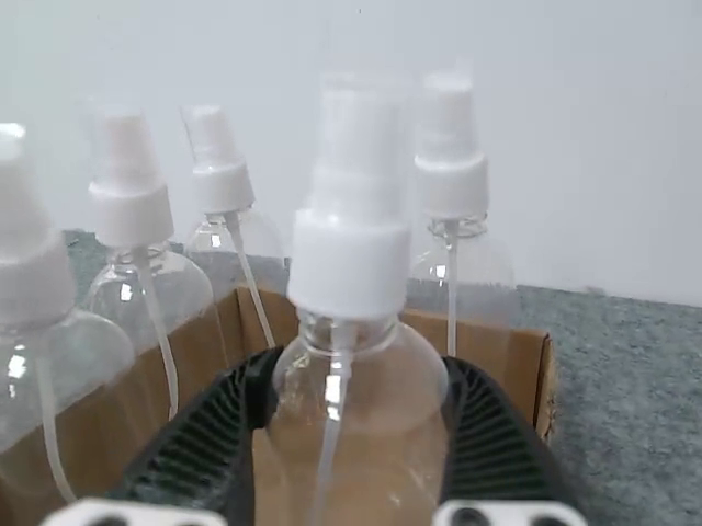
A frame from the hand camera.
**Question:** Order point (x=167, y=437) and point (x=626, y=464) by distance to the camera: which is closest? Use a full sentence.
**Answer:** Checking point (x=167, y=437) against point (x=626, y=464), the one with less depth is point (x=167, y=437).

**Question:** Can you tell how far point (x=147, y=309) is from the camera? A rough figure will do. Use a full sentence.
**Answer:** From the viewpoint of this photo, point (x=147, y=309) is 17cm away.

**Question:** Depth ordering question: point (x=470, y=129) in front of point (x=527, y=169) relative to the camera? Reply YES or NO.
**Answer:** YES.

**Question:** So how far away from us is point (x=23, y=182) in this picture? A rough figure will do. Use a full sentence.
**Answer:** From where the picture was taken, point (x=23, y=182) is about 11cm away.

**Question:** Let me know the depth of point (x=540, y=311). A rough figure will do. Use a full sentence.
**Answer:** The range from the camera to point (x=540, y=311) is 31cm.

